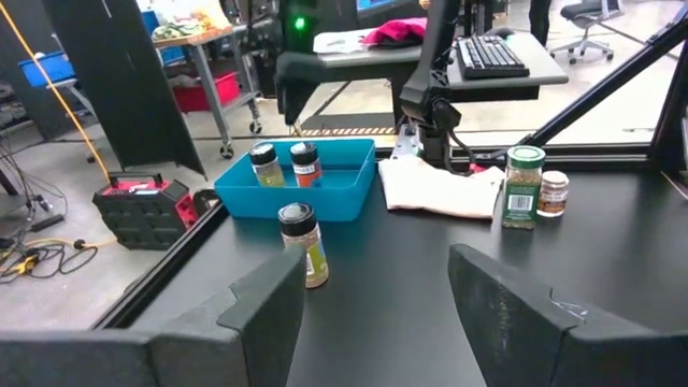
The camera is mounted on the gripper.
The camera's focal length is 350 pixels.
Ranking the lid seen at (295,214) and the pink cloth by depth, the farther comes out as the pink cloth.
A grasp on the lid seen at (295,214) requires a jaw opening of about 4.1 centimetres.
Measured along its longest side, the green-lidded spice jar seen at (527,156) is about 11.2 centimetres.
